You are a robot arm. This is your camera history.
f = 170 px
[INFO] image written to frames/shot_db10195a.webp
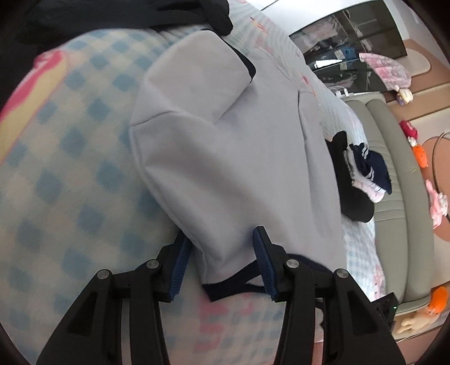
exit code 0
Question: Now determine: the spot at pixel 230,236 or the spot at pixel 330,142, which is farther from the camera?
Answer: That would be the spot at pixel 330,142.

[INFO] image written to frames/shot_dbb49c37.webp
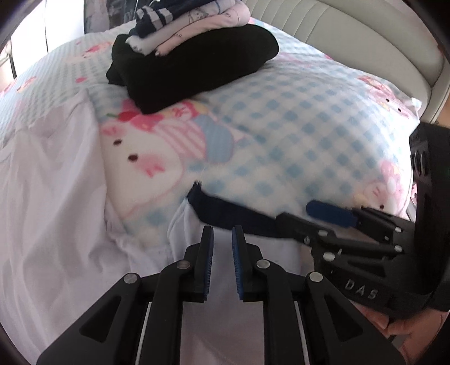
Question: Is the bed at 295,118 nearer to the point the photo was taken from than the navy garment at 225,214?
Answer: no

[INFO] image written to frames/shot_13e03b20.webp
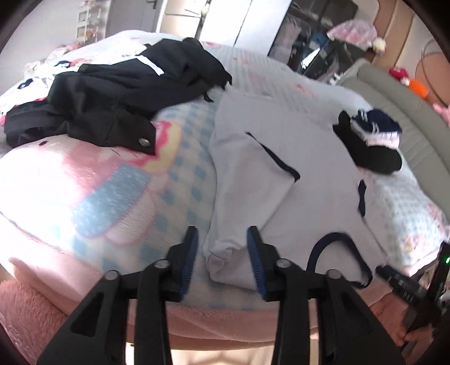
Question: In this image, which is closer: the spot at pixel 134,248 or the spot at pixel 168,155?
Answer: Closer: the spot at pixel 134,248

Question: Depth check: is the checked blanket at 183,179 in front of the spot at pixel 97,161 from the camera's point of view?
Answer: no

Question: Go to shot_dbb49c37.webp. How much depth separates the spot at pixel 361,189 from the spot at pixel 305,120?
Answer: The gap is 35 mm.

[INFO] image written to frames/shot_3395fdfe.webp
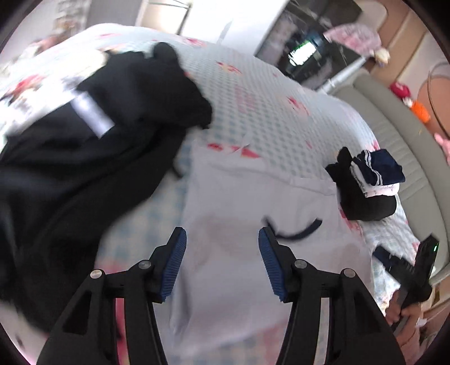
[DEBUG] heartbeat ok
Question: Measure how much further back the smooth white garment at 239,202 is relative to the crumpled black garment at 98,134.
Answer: About 74 mm.

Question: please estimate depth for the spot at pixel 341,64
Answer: Looks like 1337 mm.

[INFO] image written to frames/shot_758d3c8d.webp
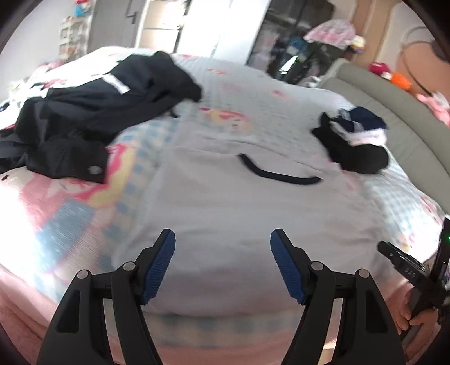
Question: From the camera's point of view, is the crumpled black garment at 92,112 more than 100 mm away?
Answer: yes

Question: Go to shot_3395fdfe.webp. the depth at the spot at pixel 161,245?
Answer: Close to 171 mm.

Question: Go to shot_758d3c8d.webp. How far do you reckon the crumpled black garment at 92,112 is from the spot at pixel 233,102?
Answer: Roughly 398 mm.

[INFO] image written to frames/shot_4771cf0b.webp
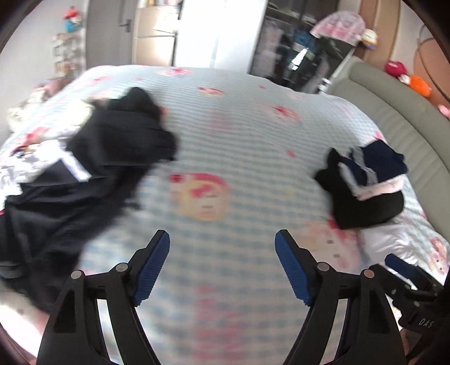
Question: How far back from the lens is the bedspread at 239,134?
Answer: Roughly 518 mm from the viewpoint.

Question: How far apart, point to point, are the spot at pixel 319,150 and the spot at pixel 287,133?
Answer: Approximately 140 mm.

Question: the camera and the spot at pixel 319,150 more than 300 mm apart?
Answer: yes

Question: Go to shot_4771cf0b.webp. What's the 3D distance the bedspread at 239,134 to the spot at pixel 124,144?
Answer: Around 337 mm, point to point.

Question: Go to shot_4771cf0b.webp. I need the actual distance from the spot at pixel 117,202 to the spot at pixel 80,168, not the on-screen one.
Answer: Looks like 119 mm.

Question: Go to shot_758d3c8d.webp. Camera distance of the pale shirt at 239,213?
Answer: About 181 mm from the camera.

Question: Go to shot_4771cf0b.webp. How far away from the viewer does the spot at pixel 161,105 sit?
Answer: Close to 564 mm.

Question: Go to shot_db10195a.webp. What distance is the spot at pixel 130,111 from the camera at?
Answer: Estimated at 94 mm.

